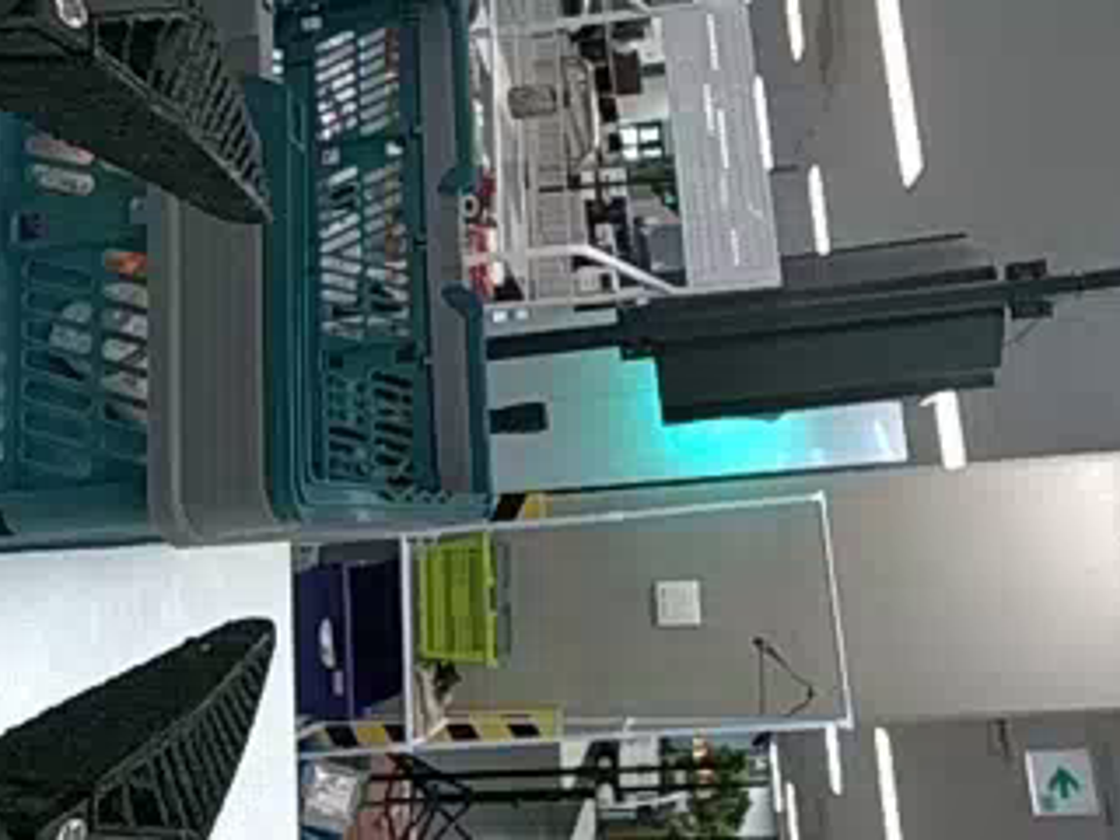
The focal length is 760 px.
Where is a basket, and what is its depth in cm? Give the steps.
Pixel: (460, 600)
Opposite edges: (456, 664), (463, 542)
Span in the image = √((463 − 456)² + (664 − 542)²) = 122 px
Physical span ≈ 31.6 cm
Distance from the camera = focal length × physical span ÷ span in the image = 760 × 31.6 ÷ 122 = 196.9 cm
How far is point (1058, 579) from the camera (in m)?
2.09
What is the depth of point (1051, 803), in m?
2.86
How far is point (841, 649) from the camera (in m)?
2.04
